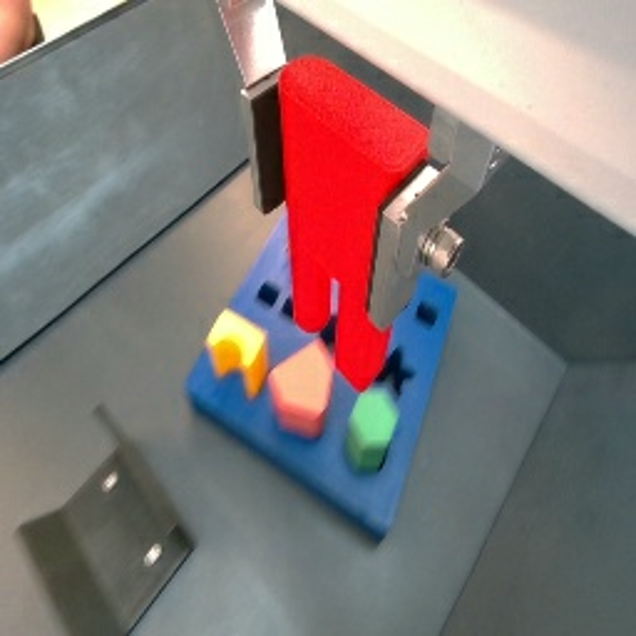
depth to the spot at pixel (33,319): 47 centimetres
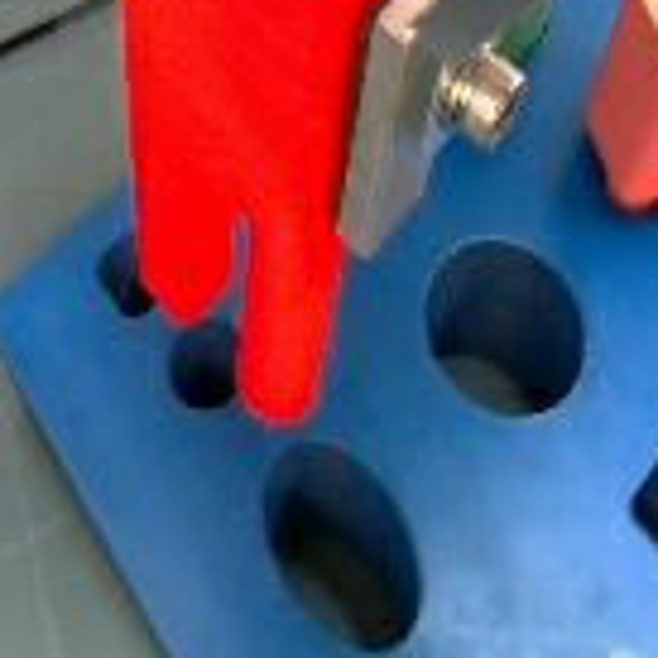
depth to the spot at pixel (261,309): 16 centimetres
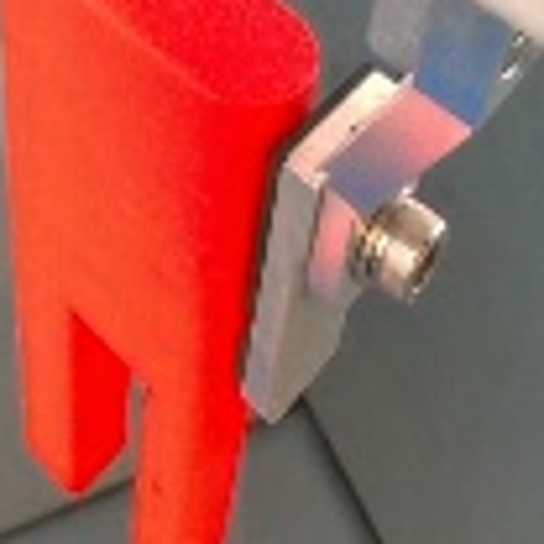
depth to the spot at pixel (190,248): 12 centimetres
